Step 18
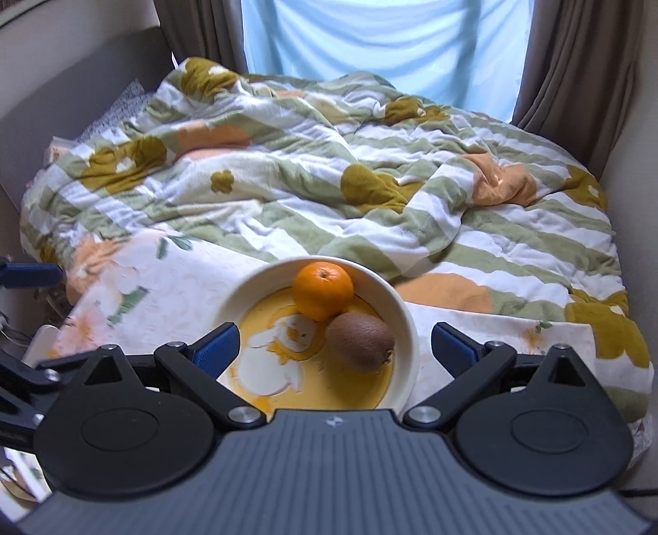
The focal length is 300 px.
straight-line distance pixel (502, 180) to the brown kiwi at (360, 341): 0.649m
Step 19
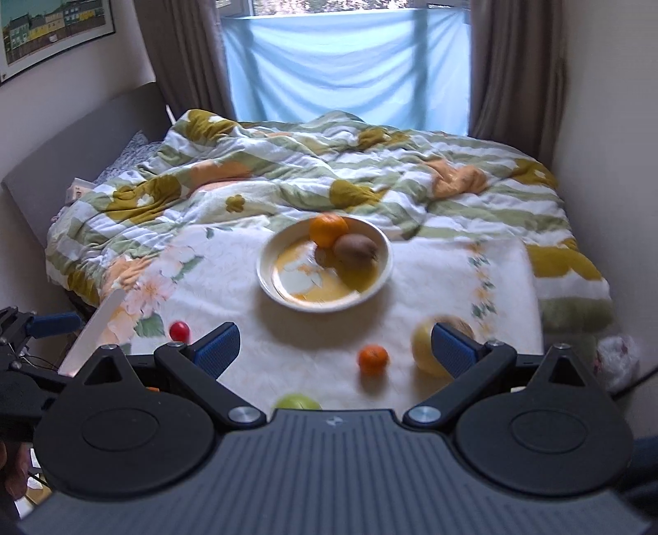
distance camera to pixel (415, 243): 0.500m
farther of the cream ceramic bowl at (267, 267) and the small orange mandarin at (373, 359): The cream ceramic bowl
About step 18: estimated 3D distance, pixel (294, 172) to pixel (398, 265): 0.337m
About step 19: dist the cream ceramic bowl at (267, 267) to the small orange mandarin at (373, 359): 0.210m
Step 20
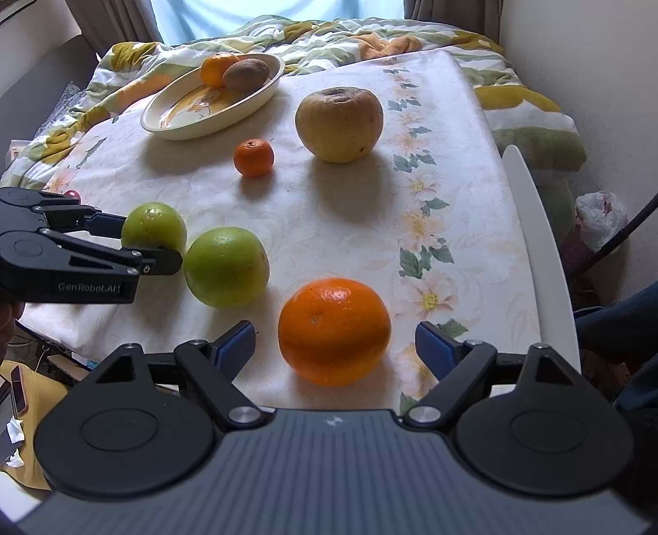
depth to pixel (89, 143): 0.379m
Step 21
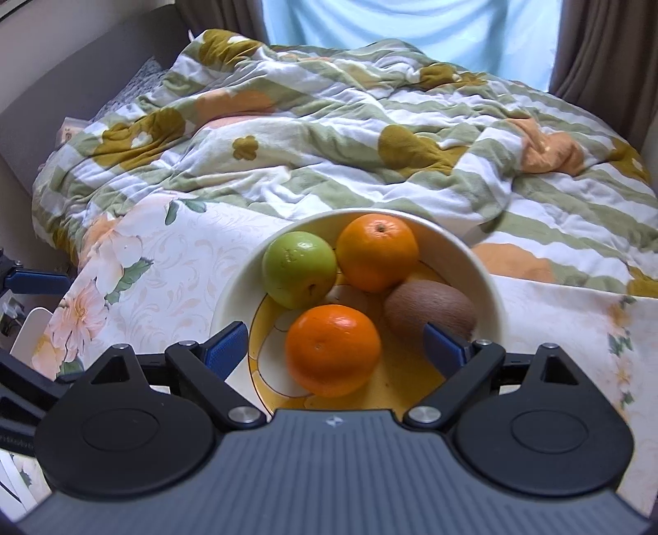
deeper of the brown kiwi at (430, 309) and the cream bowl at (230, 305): The cream bowl
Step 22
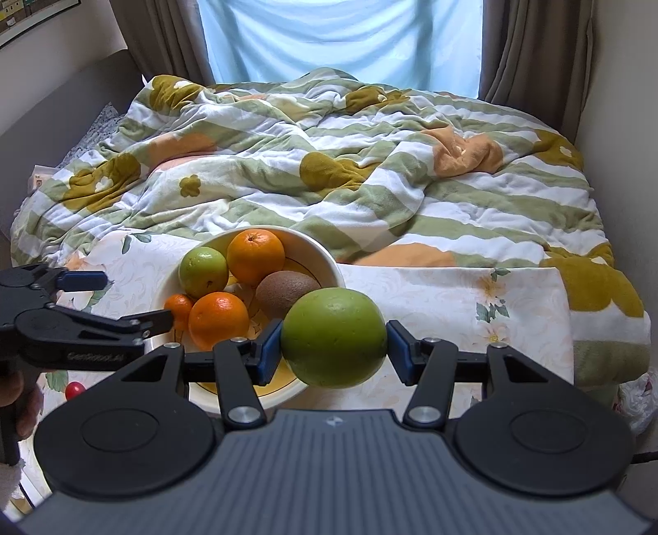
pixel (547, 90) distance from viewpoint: 0.848m
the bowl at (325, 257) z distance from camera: 0.282m
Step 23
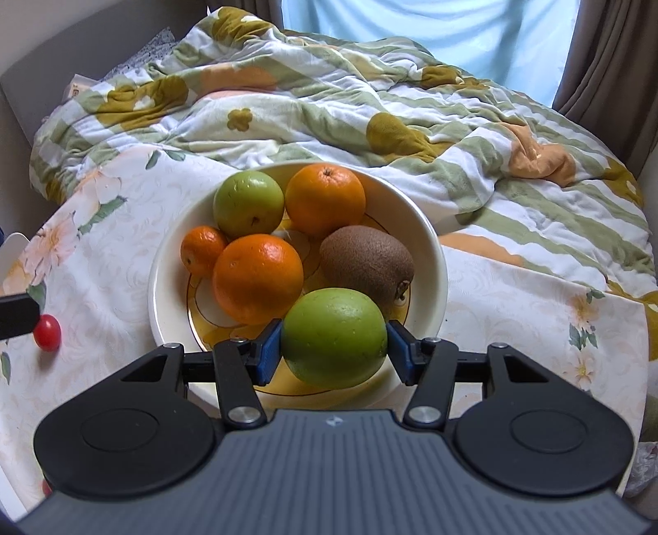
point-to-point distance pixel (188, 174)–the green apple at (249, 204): 0.146m
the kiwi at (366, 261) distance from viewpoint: 0.175m
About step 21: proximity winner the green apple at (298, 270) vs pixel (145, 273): The green apple at (298, 270)
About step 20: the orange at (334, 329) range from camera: 0.119m
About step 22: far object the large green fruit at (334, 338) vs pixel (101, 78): Pixel (101, 78)
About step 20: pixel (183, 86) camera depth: 0.363m
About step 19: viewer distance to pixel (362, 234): 0.478m
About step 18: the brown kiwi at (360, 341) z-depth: 0.248m
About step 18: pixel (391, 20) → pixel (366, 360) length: 1.304m
